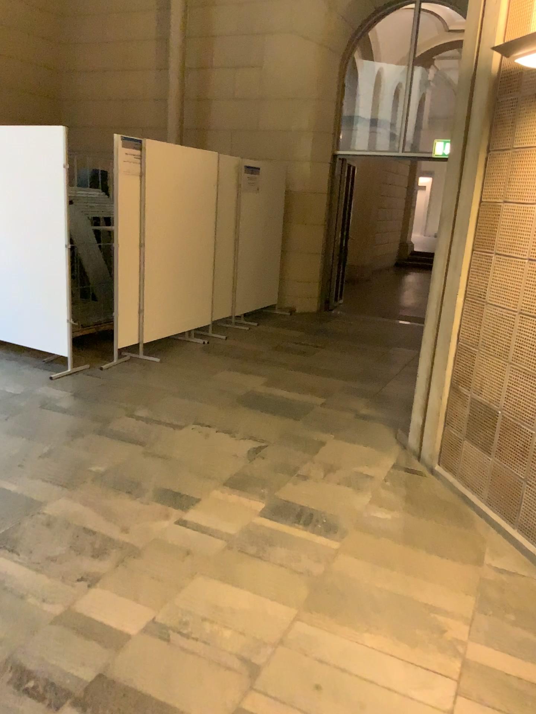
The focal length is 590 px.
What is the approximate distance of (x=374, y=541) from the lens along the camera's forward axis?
2.77 meters

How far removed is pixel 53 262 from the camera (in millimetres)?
4574

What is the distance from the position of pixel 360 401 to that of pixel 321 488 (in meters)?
1.56

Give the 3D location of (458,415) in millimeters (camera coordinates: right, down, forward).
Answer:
(1076, 375, 3346)

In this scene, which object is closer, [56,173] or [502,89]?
[502,89]

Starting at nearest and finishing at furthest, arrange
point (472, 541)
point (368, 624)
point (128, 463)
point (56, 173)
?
point (368, 624) < point (472, 541) < point (128, 463) < point (56, 173)

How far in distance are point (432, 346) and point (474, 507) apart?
96cm

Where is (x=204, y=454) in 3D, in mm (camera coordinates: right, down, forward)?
(-377, 630, 3543)

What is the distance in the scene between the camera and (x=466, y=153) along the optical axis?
3.19 meters

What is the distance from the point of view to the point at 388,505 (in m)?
3.12

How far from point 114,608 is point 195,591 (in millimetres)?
314

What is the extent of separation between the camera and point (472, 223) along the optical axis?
3213 mm

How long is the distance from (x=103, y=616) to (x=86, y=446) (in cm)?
153

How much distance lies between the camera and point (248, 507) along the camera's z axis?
2.98 metres

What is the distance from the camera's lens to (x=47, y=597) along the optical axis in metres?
2.21

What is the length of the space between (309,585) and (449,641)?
22.1 inches

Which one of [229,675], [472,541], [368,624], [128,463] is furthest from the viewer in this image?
[128,463]

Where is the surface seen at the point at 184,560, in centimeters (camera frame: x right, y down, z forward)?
(-35, 90, 252)

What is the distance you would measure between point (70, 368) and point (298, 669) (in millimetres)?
3522

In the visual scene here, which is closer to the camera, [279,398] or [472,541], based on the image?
[472,541]

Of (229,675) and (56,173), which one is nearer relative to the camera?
(229,675)

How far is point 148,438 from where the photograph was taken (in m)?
3.72

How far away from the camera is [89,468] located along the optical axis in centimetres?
326
